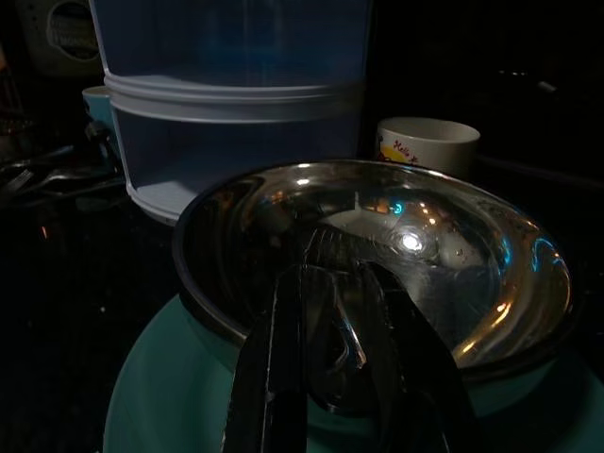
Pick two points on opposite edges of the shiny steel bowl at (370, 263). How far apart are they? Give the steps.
Real size ≈ 16.1 cm
Endpoints: (175, 234), (569, 293)
Size in the image = √((569 − 175)² + (293 − 234)²) = 398 px
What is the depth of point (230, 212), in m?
0.208
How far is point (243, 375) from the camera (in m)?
0.069
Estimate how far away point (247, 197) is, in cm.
22.0
